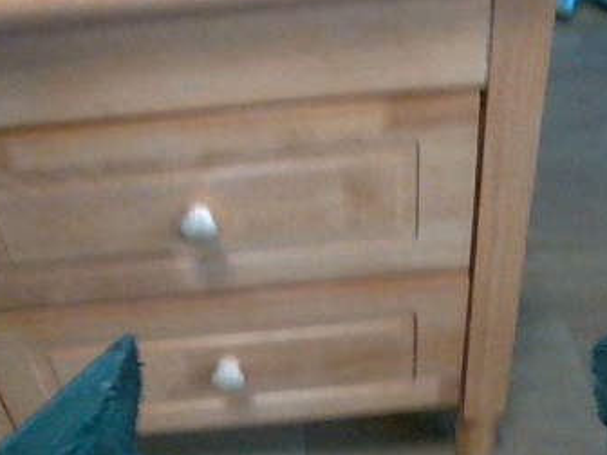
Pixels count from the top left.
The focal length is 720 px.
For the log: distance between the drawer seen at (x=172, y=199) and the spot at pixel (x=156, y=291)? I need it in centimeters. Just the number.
8.4
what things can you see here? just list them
wooden drawers, white knobs, teal gripper tips, floor
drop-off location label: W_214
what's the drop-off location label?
W_214
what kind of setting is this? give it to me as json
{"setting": "indoors, in front of a piece of wooden furniture standing on a greyish floor"}
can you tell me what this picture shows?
it's a slightly blurry close view of a light wooden cabinet with white knobs on its drawers, with teal gripper fingers poking in at the edges.
